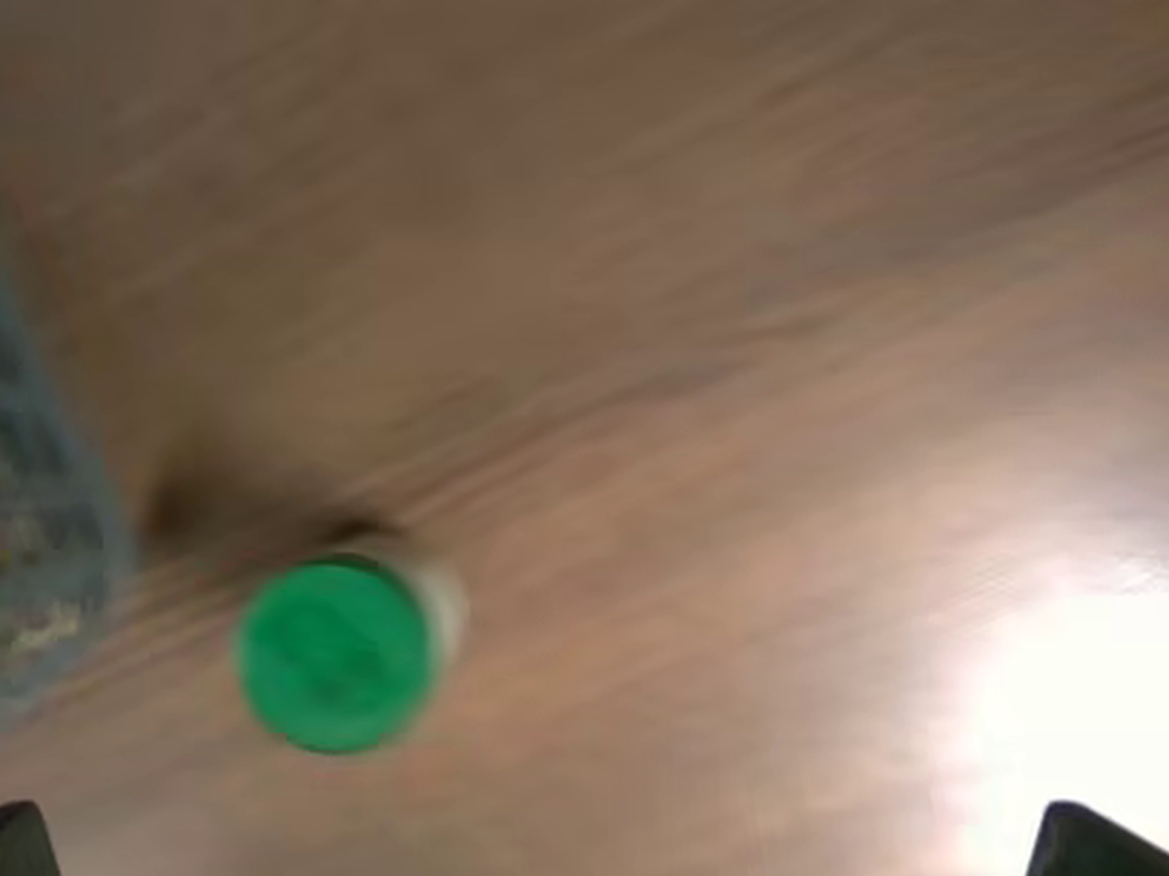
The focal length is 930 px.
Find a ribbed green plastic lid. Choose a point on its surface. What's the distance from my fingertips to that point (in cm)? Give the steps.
Where the fingertips would meet: at (551, 853), depth ≈ 9.5 cm
Ribbed green plastic lid: at (336, 648), depth ≈ 30.7 cm
Ahead = object depth - fingertip depth = 30.7 - 9.5 = 21.2 cm
Right of the fingertips ≈ -7.1 cm
Down from the fingertips ≈ 1.0 cm
Distance = √(ahead² + right² + down²) = √(21.2² + (-7.1)² + 1.0²) = 22.4 cm
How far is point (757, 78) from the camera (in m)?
0.364
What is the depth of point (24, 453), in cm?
32.5
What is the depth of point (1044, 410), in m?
0.373
